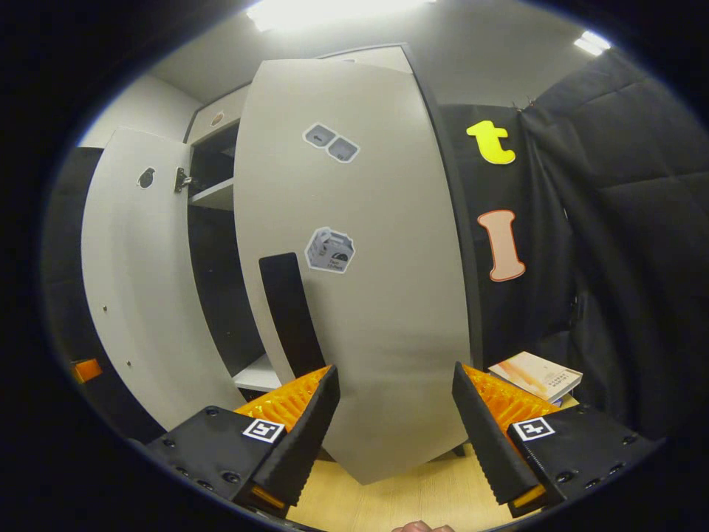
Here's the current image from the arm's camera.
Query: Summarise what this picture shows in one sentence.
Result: A fisheye view from a gripper with orange-lined black fingers faces a pale cabinet with open doors and a black handle, beside dark fabric with letter cutouts on it.
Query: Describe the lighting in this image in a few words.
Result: Bright overhead ceiling lights
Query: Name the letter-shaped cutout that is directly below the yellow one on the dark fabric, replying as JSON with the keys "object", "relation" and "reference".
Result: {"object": "pink letter I", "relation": "below", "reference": "yellow letter t"}
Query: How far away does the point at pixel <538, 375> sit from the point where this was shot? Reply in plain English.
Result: The estimated depth of the point at pixel <538, 375> from the camera is 43.6 cm.
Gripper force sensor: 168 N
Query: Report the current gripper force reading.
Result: 168 N
